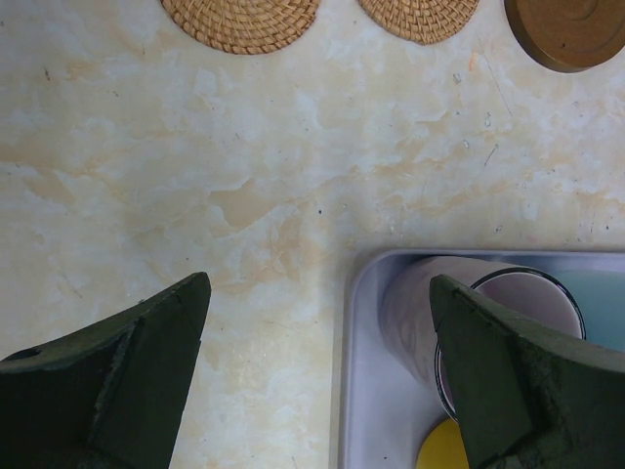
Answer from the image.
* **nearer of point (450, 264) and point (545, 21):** point (450, 264)
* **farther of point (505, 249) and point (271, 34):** point (505, 249)
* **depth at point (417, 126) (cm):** 26.8
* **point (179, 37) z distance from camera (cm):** 23.4
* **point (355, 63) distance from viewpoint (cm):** 25.7
